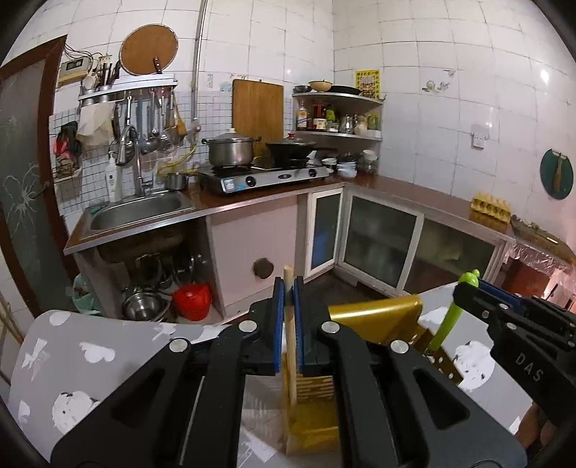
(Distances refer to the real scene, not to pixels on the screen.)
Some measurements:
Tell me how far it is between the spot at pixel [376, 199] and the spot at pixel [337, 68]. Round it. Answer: Roughly 146 centimetres.
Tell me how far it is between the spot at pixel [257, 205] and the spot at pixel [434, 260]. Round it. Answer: Roughly 103 centimetres.
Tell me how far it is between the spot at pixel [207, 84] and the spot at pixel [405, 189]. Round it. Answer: Roughly 145 centimetres.
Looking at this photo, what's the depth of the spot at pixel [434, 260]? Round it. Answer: Roughly 107 centimetres.
